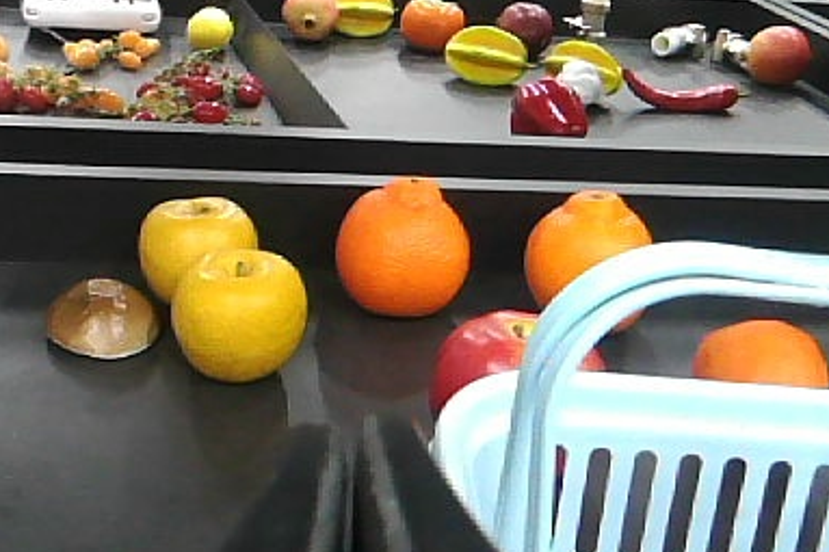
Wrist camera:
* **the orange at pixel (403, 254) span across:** 9.2 centimetres
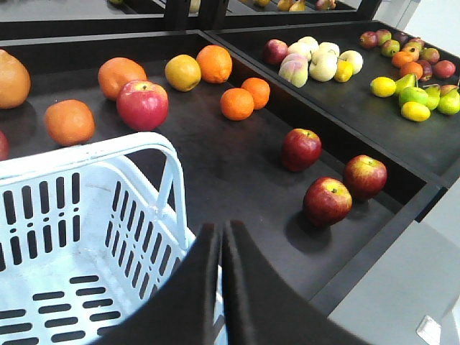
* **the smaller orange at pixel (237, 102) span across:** 7.4 centimetres
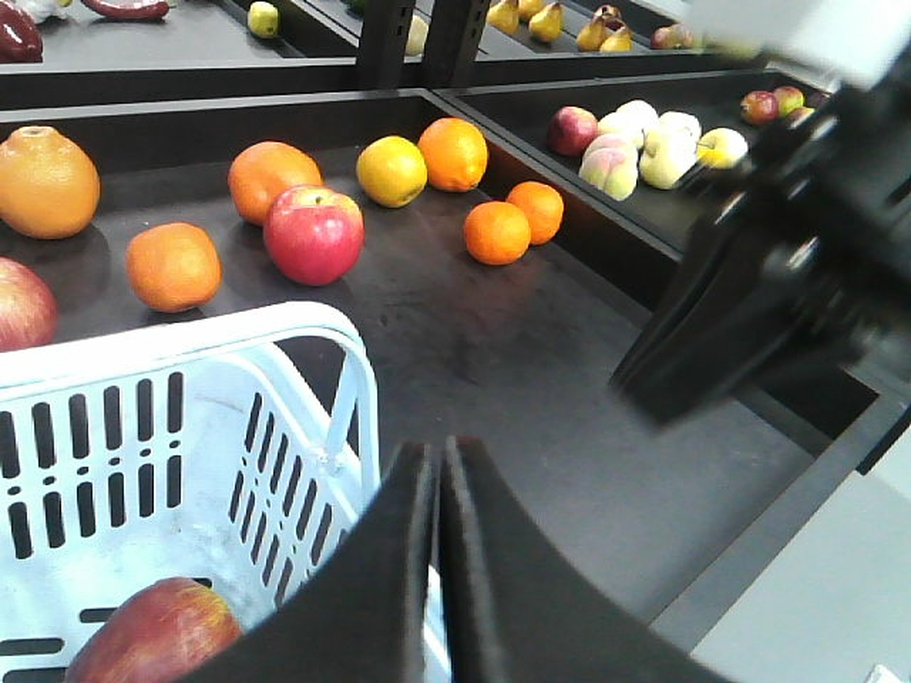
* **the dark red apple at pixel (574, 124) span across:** 7.9 centimetres
